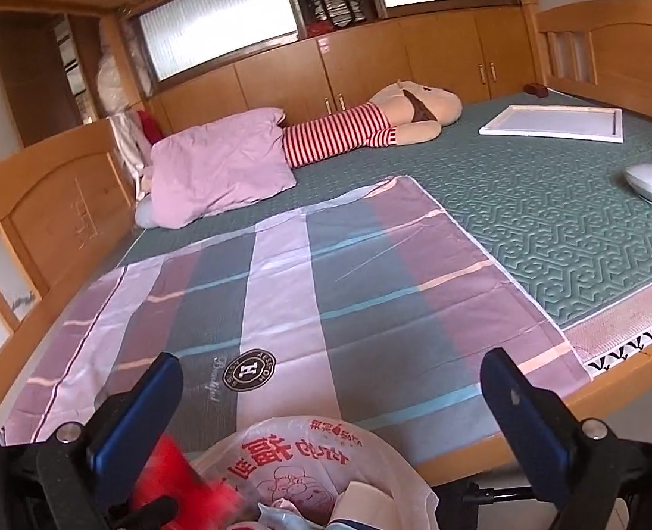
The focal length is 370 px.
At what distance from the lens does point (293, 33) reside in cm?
143.3

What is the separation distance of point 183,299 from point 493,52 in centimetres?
169.6

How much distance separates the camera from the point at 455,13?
1.326 m

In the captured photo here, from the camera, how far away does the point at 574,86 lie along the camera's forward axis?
3.993ft

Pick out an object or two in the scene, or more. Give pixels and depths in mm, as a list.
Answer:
- pink pillow (221,162): 1159 mm
- white board (554,124): 1004 mm
- plush doll (381,127): 1232 mm
- bed (548,222): 579 mm

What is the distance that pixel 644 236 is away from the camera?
44.9cm

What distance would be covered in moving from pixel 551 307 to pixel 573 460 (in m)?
0.437

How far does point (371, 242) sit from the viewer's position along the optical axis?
27.56 inches

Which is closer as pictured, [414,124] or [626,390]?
[626,390]

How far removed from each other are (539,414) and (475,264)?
50.7cm

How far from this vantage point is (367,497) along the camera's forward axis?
294 mm

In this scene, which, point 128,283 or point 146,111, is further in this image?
point 146,111

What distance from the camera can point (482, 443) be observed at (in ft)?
1.085

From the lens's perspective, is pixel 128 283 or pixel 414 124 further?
pixel 414 124

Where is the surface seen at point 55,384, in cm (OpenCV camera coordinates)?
(-55.2, 25.0, 57.0)

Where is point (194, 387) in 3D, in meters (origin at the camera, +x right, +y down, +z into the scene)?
(-0.193, 0.181, 0.494)

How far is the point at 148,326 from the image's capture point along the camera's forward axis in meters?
0.668

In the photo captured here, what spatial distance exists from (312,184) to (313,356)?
2.349 ft
